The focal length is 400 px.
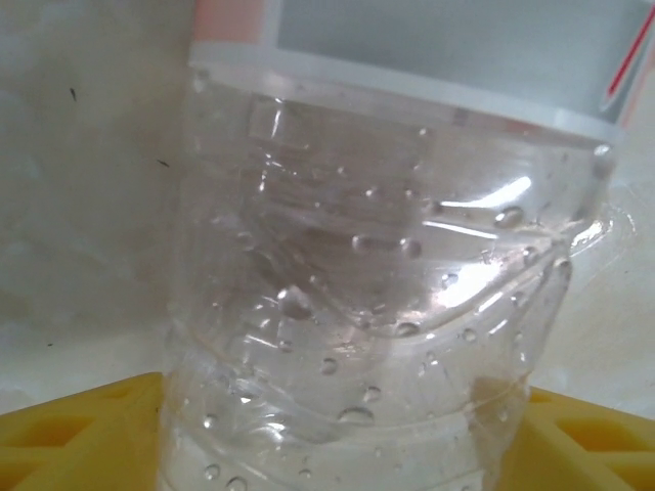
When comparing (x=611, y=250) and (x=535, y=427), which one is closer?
(x=535, y=427)

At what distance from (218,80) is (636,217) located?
122mm

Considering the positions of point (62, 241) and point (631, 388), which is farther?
point (631, 388)

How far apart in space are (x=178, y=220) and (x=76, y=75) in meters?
0.040

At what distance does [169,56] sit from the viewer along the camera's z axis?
9.2 centimetres

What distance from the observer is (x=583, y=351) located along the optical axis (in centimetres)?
12.9

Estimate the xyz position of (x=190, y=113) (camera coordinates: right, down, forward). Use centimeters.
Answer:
(-3.1, -3.3, 9.6)

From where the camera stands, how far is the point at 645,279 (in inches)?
4.85

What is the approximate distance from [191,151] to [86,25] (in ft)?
0.114

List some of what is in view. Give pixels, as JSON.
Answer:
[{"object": "clear plastic bottle", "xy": [379, 307]}]

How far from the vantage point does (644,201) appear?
115mm

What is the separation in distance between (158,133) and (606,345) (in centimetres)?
14.8

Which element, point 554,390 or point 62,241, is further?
point 554,390

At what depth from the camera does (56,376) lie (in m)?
0.113

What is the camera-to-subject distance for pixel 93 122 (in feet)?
0.311

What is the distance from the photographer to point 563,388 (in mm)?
133

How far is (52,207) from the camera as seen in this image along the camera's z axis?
0.327 feet

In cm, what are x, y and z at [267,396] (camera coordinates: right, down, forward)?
(-1.1, 3.0, 8.3)
